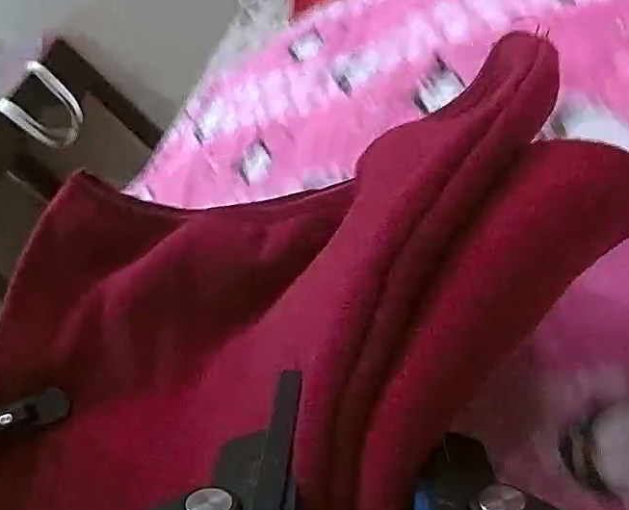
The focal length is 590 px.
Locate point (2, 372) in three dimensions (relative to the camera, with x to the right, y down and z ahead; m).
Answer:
(-0.182, 0.069, 0.308)

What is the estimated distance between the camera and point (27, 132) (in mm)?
1672

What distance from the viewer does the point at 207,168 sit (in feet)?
1.756

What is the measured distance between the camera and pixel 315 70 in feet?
1.634

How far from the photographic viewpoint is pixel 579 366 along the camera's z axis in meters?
0.227

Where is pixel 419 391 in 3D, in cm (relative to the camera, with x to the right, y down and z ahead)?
(1.6, 2.1, 8.9)

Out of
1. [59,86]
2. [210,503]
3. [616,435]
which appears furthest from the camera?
[59,86]

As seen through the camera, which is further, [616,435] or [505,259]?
[616,435]

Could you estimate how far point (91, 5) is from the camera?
1666 millimetres

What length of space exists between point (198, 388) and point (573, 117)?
212mm

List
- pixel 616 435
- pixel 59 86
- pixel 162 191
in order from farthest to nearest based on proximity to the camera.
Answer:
pixel 59 86, pixel 162 191, pixel 616 435

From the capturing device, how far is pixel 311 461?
0.289 feet

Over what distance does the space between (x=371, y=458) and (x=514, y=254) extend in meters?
0.041

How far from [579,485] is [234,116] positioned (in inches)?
17.37

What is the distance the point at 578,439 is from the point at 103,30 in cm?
189.7

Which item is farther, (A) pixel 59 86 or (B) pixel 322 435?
(A) pixel 59 86

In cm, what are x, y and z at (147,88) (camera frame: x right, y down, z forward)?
(-57.1, -56.4, 191.4)

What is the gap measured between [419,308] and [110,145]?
225.4 centimetres

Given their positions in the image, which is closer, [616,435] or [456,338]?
[456,338]

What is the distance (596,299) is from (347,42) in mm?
349

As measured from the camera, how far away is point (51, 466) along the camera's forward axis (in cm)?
28.9

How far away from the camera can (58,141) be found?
5.751 ft

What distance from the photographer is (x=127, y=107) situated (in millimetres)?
1996
